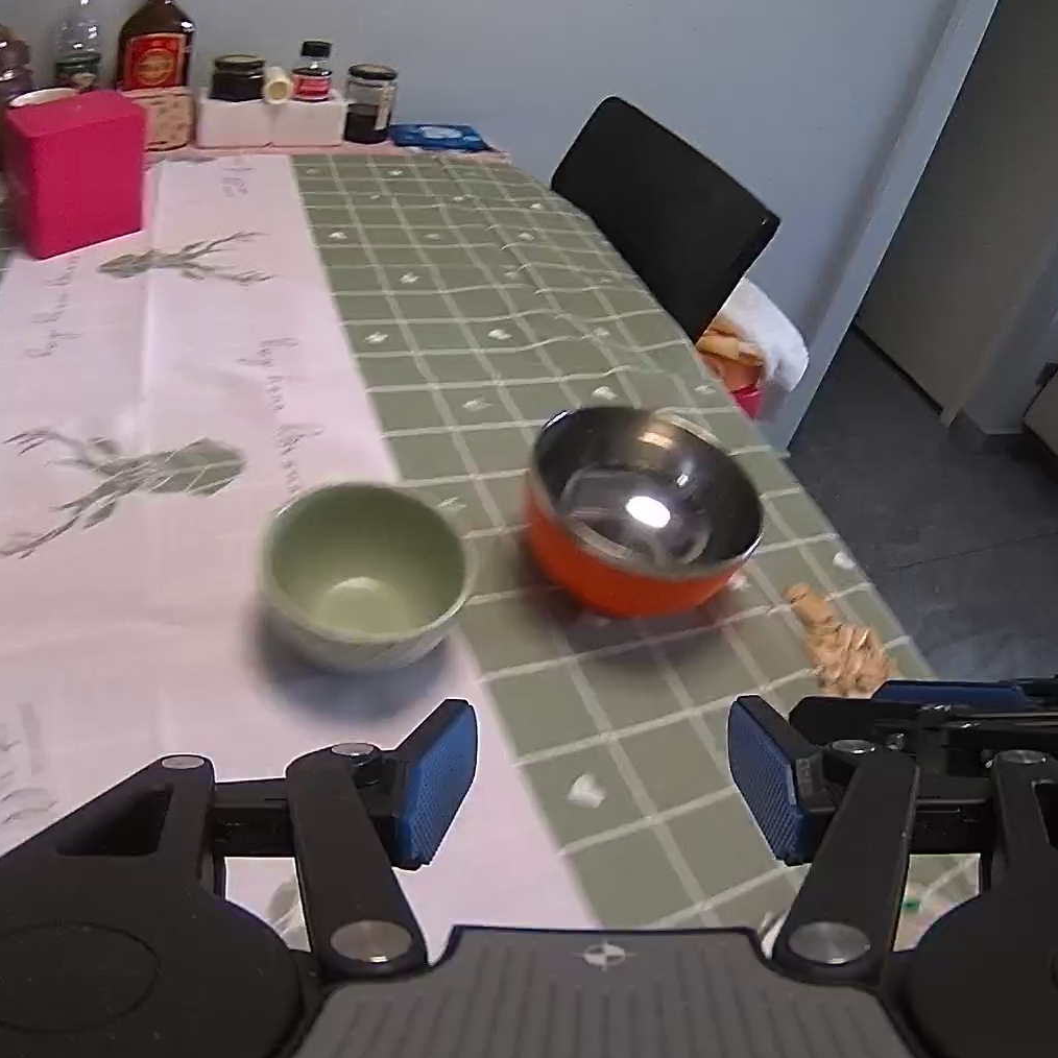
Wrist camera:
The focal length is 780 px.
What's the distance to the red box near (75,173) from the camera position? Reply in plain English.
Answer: In this image, the depth of the red box near (75,173) is roughly 49.6 centimeters.
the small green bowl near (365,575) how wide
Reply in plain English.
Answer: The physical width of the small green bowl near (365,575) comes out to 9.4 centimeters.
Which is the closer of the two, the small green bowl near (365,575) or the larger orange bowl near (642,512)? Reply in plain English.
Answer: Between the small green bowl near (365,575) and the larger orange bowl near (642,512), the one closer to the camera is the small green bowl.
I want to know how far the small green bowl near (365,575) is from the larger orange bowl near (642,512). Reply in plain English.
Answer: Taking depth into account, the small green bowl near (365,575) and the larger orange bowl near (642,512) are 15.4 centimeters apart.
